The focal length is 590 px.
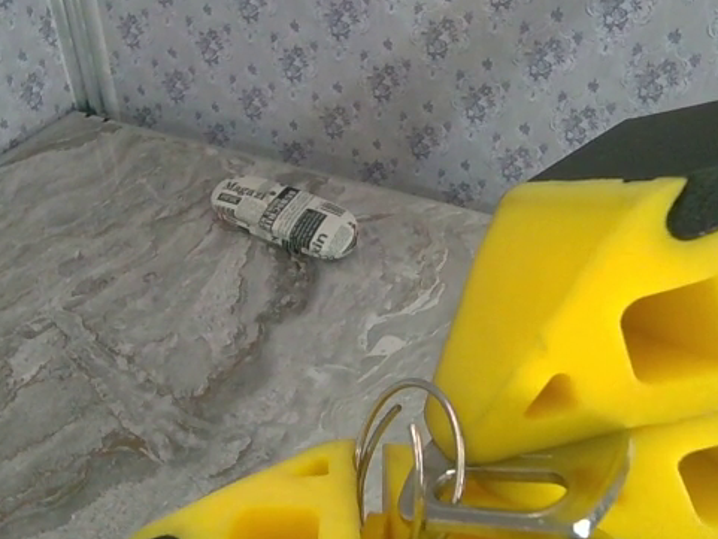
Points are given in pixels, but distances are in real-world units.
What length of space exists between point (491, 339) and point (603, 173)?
24mm

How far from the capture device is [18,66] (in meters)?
0.714

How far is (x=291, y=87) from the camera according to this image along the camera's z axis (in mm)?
740

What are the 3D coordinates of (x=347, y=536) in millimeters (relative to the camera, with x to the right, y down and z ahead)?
(-1, 29, 63)

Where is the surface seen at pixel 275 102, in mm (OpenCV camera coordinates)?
(-109, -219, 762)

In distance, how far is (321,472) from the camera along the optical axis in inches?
3.16

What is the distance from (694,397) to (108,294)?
0.543 m

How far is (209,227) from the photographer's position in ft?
2.030

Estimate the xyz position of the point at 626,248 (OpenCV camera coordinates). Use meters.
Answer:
(0.026, -0.002, 0.057)

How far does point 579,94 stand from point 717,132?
624 millimetres

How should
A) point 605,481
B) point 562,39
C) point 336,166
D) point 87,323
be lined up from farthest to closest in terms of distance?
point 336,166
point 562,39
point 87,323
point 605,481

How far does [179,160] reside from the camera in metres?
0.710

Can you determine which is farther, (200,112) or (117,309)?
(200,112)

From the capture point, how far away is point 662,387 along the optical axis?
60 millimetres

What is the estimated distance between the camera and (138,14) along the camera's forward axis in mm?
744

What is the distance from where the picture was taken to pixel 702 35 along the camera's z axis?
558 mm

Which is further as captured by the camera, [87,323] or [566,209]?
[87,323]

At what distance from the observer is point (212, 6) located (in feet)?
2.315

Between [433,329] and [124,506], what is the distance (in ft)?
0.936

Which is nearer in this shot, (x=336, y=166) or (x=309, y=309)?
(x=309, y=309)

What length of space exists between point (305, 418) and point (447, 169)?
404mm

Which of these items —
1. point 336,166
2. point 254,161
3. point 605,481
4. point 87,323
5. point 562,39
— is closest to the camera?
point 605,481

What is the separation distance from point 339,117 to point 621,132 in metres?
0.679
